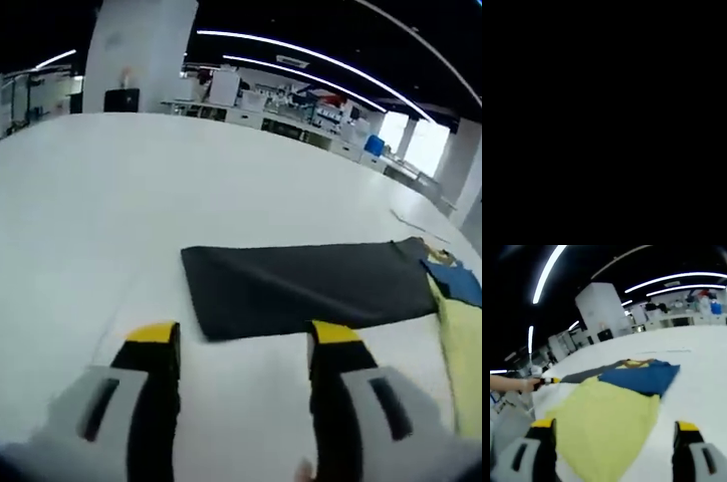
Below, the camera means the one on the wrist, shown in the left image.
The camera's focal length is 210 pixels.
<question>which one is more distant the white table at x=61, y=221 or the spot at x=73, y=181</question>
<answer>The spot at x=73, y=181.</answer>
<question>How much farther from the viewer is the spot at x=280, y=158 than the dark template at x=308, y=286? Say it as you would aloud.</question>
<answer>Thirty-five centimetres.</answer>
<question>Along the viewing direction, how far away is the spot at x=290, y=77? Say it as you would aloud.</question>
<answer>Five hundred fourteen centimetres.</answer>
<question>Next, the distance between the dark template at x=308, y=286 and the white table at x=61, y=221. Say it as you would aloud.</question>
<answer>Twenty-seven centimetres.</answer>
